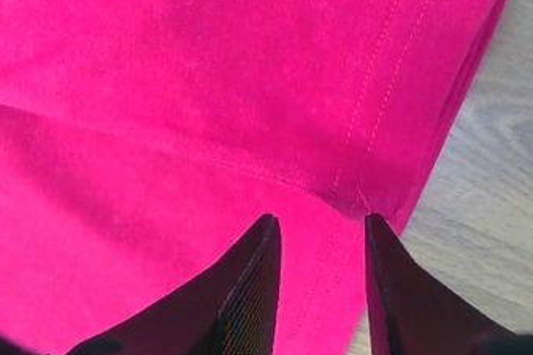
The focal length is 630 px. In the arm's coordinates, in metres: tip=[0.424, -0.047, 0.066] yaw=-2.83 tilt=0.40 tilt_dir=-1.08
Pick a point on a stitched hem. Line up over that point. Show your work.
Stitched hem: at (387, 80)
Where the gripper would land: (335, 148)
Offset right in the picture ≈ 0.015 m
Offset up in the picture ≈ 0.021 m
Picture right, in the arm's axes = (cos(yaw), sin(yaw)) = (cos(-2.83), sin(-2.83)) = (-0.952, -0.307)
Picture up, in the arm's axes = (-sin(yaw), cos(yaw)) = (0.307, -0.952)
Move = offset right × picture right + offset up × picture up = 0.015 × (-0.952, -0.307) + 0.021 × (0.307, -0.952) = (-0.008, -0.025) m
Target = tip + move = (0.424, -0.047) + (-0.008, -0.025) = (0.416, -0.072) m
Distance to move = √((-0.008)² + (-0.025)²) = 0.026 m
Lined up already (within 0.02 m)? 0.026 ≥ 0.02, so no
